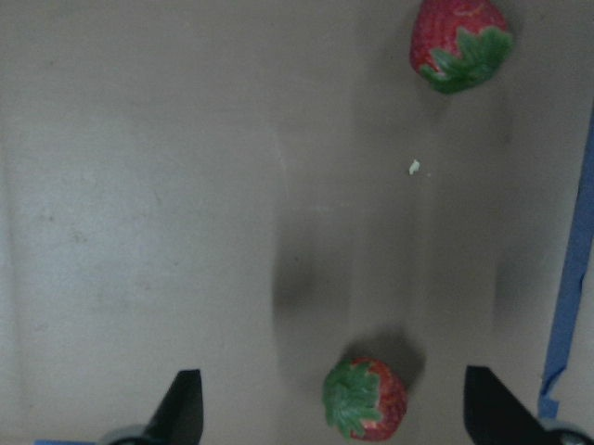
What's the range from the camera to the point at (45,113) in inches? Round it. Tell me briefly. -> From the lens, the point at (45,113) is about 6 inches away.
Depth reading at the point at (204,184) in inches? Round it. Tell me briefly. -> In camera coordinates, the point at (204,184) has a depth of 7 inches.
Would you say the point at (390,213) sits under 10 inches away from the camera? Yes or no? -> yes
